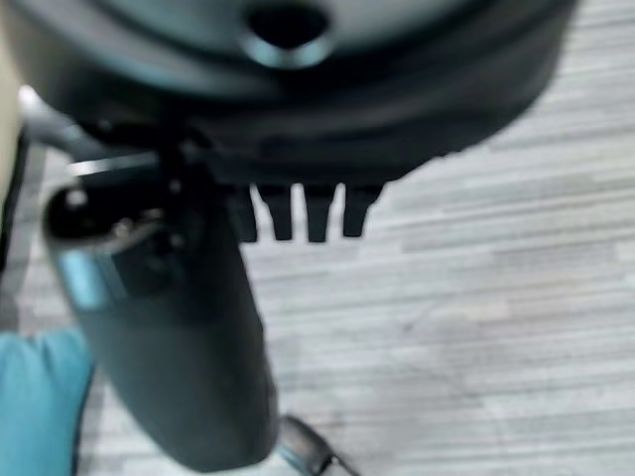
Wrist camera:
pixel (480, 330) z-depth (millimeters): 549
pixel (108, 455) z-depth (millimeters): 578
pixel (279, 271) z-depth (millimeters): 664
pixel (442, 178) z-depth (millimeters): 642
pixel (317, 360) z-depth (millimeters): 595
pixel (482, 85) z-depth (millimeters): 51
